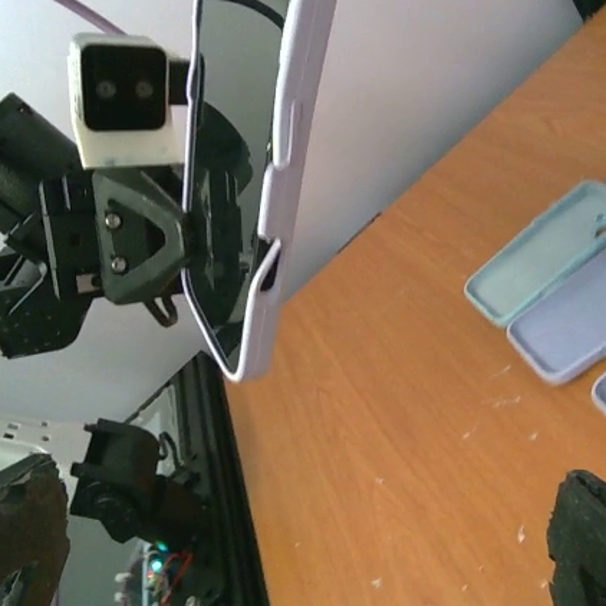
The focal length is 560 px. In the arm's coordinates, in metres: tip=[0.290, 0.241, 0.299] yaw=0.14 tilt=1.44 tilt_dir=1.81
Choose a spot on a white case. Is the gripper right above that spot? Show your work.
White case: pixel (310, 10)
Where the gripper would land: below the image
Error right in the image ≈ 0.035 m
Error up in the image ≈ 0.091 m
Image right, in the arm's axes = (cos(yaw), sin(yaw)) = (cos(0.14), sin(0.14)) = (0.990, 0.140)
Image up, in the arm's axes = (-sin(yaw), cos(yaw)) = (-0.140, 0.990)
Move = error right × image right + error up × image up = 0.035 × (0.990, 0.140) + 0.091 × (-0.140, 0.990) = (0.022, 0.095) m
New position = tip + move = (0.290, 0.241) + (0.022, 0.095) = (0.312, 0.336) m
Distance to move = √(0.022² + 0.095²) = 0.098 m
Lined up (within 0.02 m)? 0.098 ≥ 0.02, so no
